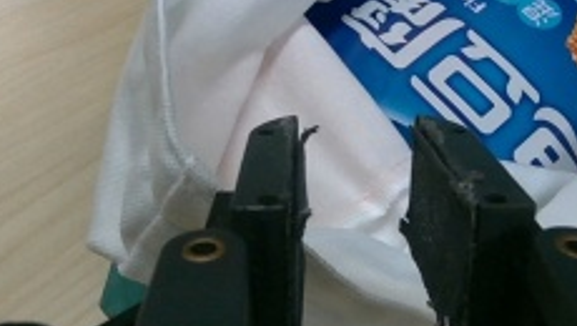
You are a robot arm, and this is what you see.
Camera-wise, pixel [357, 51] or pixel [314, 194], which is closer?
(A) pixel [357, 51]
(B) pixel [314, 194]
(B)
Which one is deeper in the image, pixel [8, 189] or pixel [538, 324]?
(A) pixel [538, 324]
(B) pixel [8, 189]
(B)
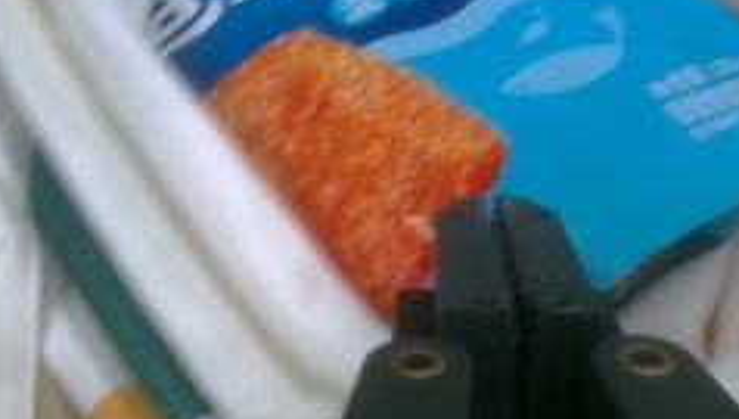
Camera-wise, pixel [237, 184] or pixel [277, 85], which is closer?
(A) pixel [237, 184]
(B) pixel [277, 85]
(A)
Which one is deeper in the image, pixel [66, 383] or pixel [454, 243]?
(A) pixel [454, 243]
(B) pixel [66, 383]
(B)
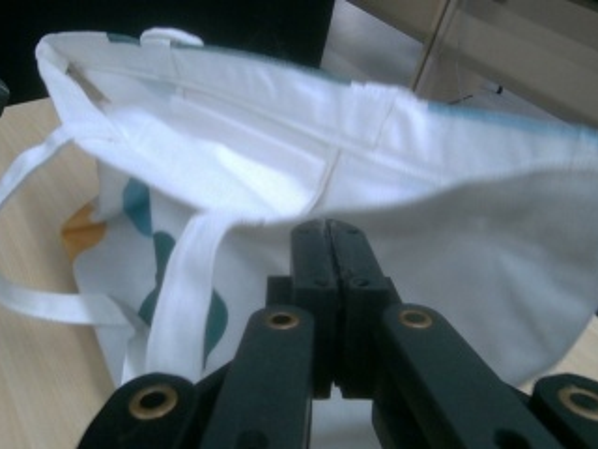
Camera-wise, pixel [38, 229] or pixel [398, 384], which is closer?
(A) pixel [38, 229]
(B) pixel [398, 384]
(B)
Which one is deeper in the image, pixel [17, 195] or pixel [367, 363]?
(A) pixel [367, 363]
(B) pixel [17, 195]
(B)
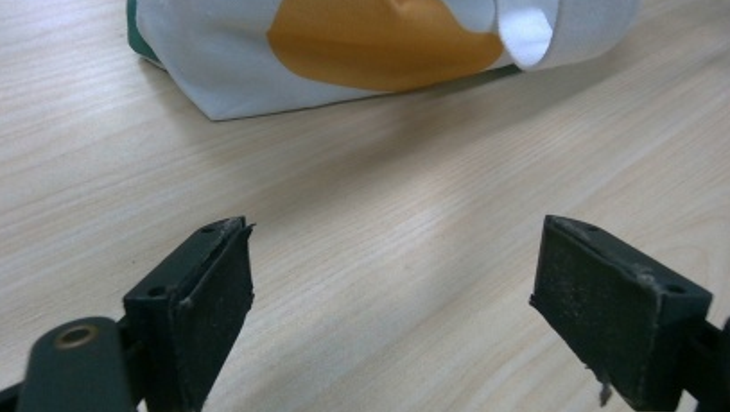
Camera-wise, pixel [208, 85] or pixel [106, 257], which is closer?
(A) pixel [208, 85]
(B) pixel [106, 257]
(B)
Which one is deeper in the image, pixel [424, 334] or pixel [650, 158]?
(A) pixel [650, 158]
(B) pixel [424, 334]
(A)
